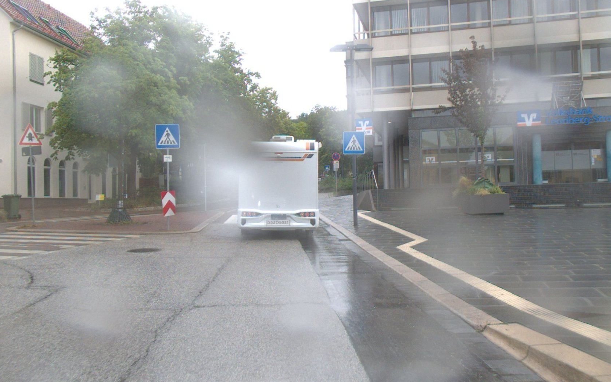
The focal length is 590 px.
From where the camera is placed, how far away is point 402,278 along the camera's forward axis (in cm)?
952

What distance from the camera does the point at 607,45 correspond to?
1427 inches

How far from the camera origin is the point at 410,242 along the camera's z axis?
46.7 feet

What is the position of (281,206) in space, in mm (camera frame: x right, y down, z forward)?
(-654, 415, 15859)

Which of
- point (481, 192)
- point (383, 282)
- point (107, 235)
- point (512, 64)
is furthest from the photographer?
point (512, 64)

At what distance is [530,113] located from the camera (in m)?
31.6

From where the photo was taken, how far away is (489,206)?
22.0 metres

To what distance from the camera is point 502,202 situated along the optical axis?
72.5 ft

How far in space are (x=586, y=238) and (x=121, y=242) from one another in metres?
11.4

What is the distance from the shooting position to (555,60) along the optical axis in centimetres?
4193

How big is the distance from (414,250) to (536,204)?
14235 mm

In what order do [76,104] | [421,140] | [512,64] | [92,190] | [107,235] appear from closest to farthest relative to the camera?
[107,235], [76,104], [421,140], [512,64], [92,190]

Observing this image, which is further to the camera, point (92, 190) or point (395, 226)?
point (92, 190)

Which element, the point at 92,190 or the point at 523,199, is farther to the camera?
the point at 92,190

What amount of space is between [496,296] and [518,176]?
85.1 ft

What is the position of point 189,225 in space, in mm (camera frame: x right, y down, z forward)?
(-4092, 1155, 20795)

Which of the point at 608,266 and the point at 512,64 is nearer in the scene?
the point at 608,266

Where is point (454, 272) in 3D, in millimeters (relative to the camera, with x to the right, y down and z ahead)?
(2418, 1263, 9521)

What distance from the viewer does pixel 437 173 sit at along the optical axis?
1305 inches

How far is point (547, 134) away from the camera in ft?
106

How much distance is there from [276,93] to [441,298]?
66.0 metres

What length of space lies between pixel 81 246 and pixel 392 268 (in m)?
8.25

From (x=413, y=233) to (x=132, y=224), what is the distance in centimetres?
1028
